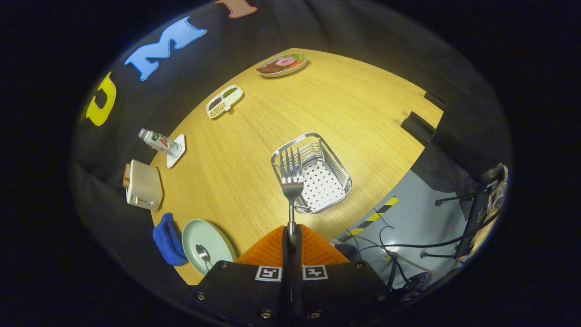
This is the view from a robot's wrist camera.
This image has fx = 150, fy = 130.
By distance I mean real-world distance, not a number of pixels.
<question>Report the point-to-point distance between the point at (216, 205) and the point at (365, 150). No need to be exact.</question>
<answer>~34 cm</answer>
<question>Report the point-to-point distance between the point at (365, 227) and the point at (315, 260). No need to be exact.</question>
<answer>~94 cm</answer>
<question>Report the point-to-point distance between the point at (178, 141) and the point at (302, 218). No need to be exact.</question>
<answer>~59 cm</answer>
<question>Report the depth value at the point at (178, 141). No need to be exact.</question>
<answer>~47 cm</answer>
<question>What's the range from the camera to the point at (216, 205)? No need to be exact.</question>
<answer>~30 cm</answer>
